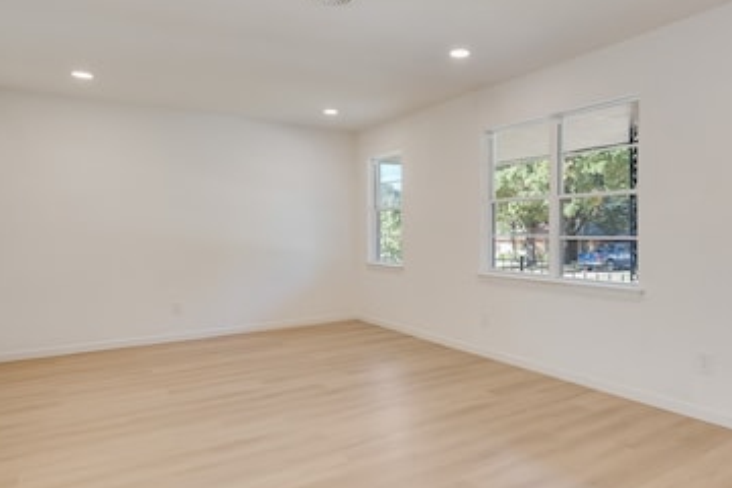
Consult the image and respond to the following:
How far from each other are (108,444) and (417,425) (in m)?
1.73

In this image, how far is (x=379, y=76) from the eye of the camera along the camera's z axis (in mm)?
4421

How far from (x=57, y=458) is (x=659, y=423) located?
11.0 feet

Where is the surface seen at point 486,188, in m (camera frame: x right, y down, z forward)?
(1.16, -0.53, 4.75)

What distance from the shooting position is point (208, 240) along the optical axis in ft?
20.3

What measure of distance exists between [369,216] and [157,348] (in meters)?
2.80

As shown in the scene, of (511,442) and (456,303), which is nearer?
(511,442)

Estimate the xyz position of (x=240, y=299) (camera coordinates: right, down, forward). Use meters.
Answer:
(-1.39, 0.64, 6.36)

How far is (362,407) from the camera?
354 centimetres

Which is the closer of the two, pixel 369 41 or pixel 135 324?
pixel 369 41

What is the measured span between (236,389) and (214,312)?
226 centimetres

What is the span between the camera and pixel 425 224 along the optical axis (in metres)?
5.61

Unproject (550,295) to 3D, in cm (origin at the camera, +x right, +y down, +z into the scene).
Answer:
(151, 42, 404)

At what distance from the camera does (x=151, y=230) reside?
592 centimetres

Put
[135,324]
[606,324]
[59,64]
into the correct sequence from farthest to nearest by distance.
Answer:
[135,324] > [59,64] > [606,324]

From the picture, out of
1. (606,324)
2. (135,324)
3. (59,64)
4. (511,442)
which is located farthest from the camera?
(135,324)

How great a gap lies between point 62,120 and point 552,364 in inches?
202

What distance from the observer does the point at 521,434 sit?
115 inches

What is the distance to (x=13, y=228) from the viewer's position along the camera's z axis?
17.6 feet

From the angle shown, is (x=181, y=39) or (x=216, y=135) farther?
(x=216, y=135)

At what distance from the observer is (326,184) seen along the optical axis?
6807mm

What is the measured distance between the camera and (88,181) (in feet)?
18.6

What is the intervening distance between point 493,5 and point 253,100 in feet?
10.3
